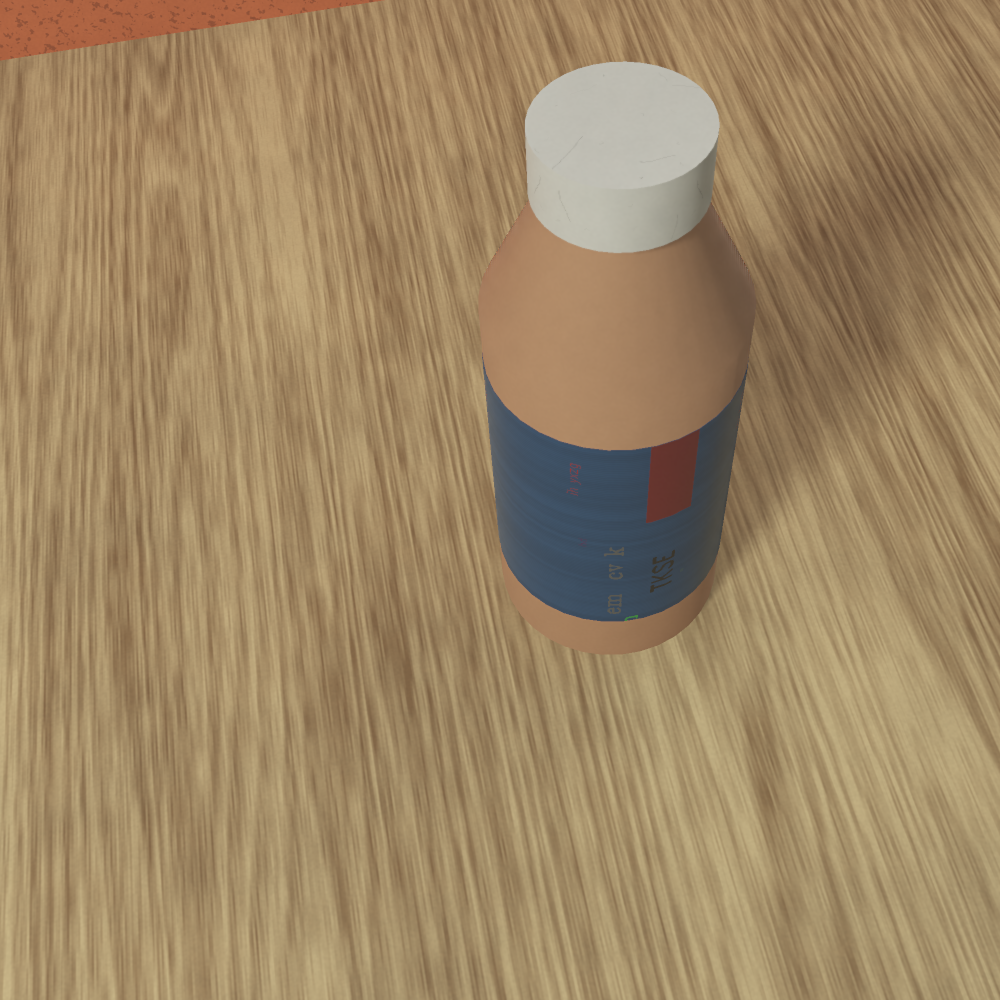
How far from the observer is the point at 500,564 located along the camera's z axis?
0.31 metres

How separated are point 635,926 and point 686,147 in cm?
14.9

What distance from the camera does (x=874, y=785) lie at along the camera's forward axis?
0.897 ft

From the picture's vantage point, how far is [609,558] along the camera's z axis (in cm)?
26.1

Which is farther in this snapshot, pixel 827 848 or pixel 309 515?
pixel 309 515

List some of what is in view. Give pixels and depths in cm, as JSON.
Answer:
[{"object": "bottle", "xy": [615, 361], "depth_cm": 21.8}]

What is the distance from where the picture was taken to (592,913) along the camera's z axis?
26.1 centimetres

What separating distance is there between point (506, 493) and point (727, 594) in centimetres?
6.6

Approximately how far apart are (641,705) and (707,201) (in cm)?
12.0

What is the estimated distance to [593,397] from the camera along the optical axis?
0.22 meters

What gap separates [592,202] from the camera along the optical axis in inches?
7.83

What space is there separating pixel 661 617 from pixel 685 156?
115 millimetres

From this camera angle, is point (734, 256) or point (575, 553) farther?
point (575, 553)

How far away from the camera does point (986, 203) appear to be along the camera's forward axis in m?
0.37

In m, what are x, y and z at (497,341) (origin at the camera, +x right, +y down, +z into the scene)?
(0.000, -0.027, 0.229)

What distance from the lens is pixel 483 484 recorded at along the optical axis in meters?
0.32

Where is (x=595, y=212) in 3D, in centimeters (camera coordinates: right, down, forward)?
(1.4, -4.4, 20.0)

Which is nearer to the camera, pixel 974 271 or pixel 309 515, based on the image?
pixel 309 515
